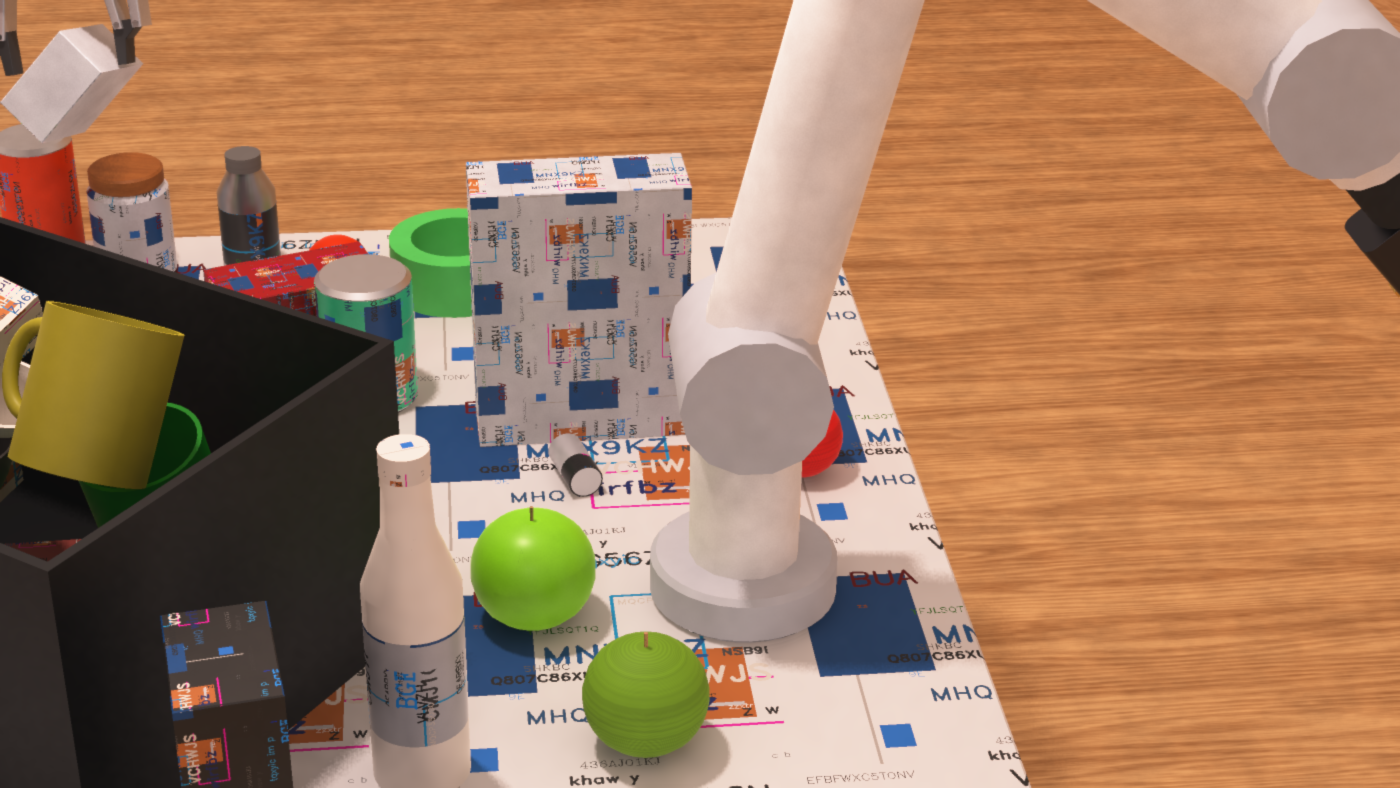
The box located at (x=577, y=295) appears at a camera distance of 1.7 meters.
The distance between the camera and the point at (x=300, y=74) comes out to 4.0 meters.
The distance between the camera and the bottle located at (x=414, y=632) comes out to 1.3 meters.
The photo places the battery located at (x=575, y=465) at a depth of 1.7 meters.
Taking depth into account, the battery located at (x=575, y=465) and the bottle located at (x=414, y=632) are 0.4 meters apart.
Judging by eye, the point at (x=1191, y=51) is 1.4 meters from the camera.
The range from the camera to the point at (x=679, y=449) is 1.8 meters.
